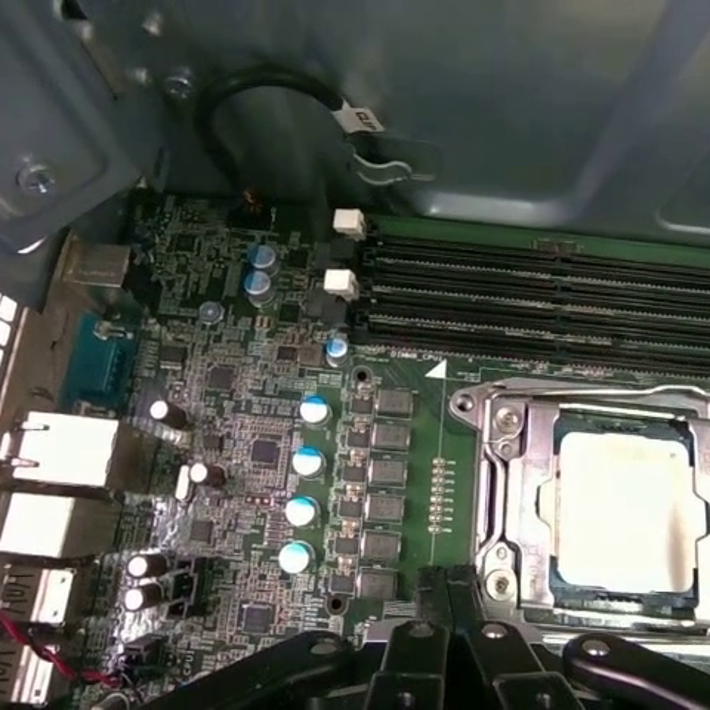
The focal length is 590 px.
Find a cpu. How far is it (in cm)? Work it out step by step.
Position in the image: (632, 511)
Opposite edges: (616, 590), (628, 434)
Apparent size = √((628 - 616)² + (590 - 434)²) = 156 px
Real size ≈ 4.4 cm
Depth = focal length × real size / apparent size = 590 × 4.4 / 156 = 16.6 cm
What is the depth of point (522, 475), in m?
0.17
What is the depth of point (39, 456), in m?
0.14
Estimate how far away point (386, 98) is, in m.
0.15
